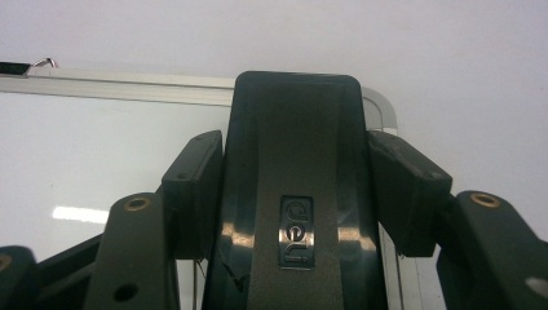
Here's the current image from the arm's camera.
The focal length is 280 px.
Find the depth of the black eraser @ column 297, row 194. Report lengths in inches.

3.2 in

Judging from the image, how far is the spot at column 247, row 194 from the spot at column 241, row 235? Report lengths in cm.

1.2 cm

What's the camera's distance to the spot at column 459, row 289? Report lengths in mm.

63 mm

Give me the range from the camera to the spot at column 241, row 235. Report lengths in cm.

7.7 cm

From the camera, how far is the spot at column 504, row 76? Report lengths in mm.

165 mm

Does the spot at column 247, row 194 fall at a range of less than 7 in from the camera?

yes

